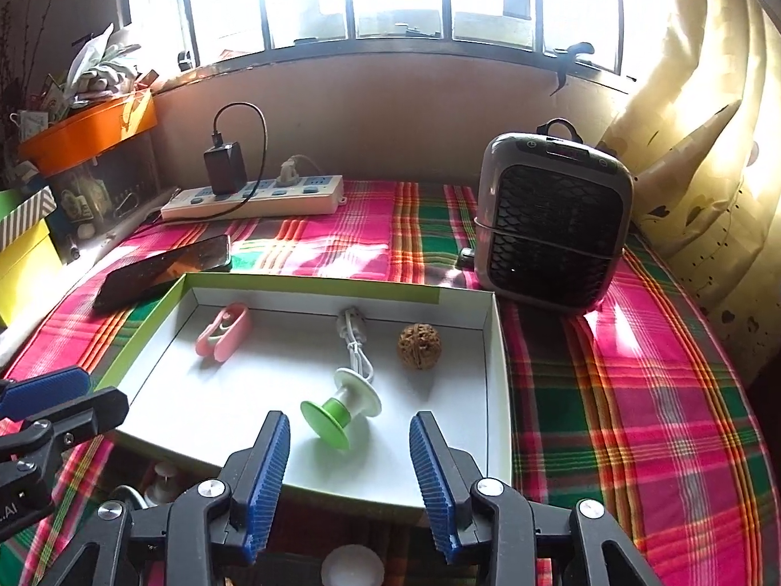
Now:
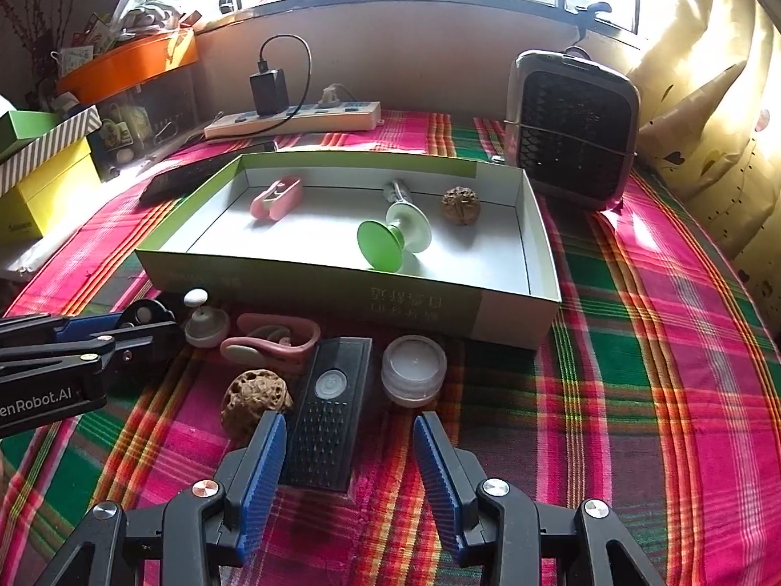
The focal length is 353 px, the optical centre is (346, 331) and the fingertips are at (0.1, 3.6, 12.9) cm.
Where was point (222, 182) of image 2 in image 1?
[168, 307]
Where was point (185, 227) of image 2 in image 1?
[133, 369]
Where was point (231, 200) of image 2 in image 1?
[178, 326]
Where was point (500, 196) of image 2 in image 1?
[466, 321]
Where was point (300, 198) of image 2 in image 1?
[249, 329]
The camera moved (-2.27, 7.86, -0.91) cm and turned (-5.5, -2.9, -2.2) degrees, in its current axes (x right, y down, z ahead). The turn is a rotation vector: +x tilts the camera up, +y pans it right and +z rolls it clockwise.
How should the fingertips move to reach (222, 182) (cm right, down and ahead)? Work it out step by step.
Match in image 1: (168, 307)
Lens distortion: too large to triangulate
Estimated depth ≈ 26.3 cm
Right of the camera ≈ -10.4 cm
Down from the camera ≈ -12.5 cm
Offset = (right, down, depth) - fingertips = (-10.4, -12.5, 26.3) - (0.1, 3.6, 12.9) = (-10.5, -16.1, 13.4) cm
If I closed now, would that point be between the fingertips? no
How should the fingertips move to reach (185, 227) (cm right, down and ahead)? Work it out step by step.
Match in image 1: (133, 369)
Lens distortion: too large to triangulate
Estimated depth ≈ 23.3 cm
Right of the camera ≈ -11.9 cm
Down from the camera ≈ -7.7 cm
Offset = (right, down, depth) - fingertips = (-11.9, -7.7, 23.3) - (0.1, 3.6, 12.9) = (-12.0, -11.3, 10.4) cm
If I closed now, would that point be between the fingertips? no
